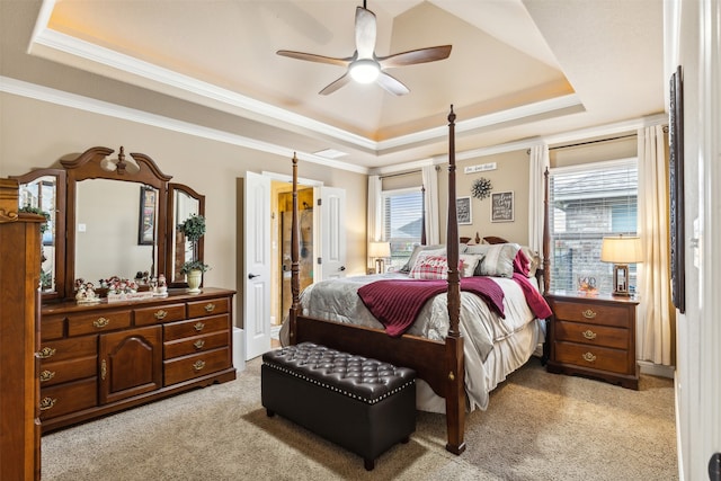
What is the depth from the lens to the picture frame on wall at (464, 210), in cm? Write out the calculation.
Opposite edges: (463, 196), (464, 225)
Actual size across the line of sight: about 37.9 cm
Size in pixels = sqrt((464 - 463)^2 + (225 - 196)^2) = 29 px
Focal length: about 370 px
Distance = focal length * actual size / size in pixels = 370 * 37.9 / 29 = 483.6 cm
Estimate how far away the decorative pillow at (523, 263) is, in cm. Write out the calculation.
Opposite edges: (522, 248), (518, 274)
Actual size across the line of sight: about 27.4 cm
Size in pixels = sqrt((522 - 518)^2 + (274 - 248)^2) = 26 px
Distance = focal length * actual size / size in pixels = 370 * 27.4 / 26 = 389.9 cm
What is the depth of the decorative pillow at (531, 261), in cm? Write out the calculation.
Opposite edges: (526, 246), (535, 276)
Actual size across the line of sight: about 35.2 cm
Size in pixels = sqrt((535 - 526)^2 + (276 - 246)^2) = 31 px
Distance = focal length * actual size / size in pixels = 370 * 35.2 / 31 = 420.1 cm
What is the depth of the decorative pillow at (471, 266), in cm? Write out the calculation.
Opposite edges: (459, 256), (483, 256)
Actual size across the line of sight: about 24.9 cm
Size in pixels = 483 - 459 = 24 px
Distance = focal length * actual size / size in pixels = 370 * 24.9 / 24 = 383.9 cm
